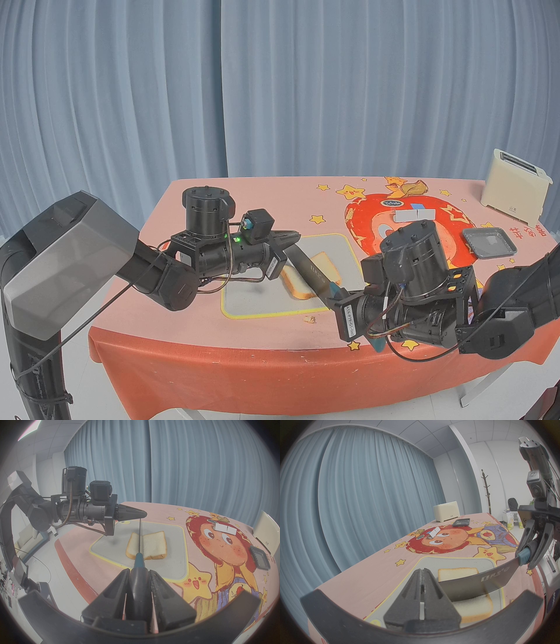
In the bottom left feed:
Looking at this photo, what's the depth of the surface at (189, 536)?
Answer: About 0.210 metres.
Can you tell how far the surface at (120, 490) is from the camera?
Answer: About 1.133 metres.
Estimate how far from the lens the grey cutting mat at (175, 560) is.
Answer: About 0.150 metres.
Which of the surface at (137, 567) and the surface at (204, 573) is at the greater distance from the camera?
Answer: The surface at (204, 573).
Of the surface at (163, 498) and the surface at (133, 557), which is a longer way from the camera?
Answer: The surface at (163, 498).
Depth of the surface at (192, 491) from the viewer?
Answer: About 0.665 metres.
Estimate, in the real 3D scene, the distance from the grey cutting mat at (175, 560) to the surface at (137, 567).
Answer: About 0.109 metres.
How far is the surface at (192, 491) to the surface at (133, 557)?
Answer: About 0.920 metres.
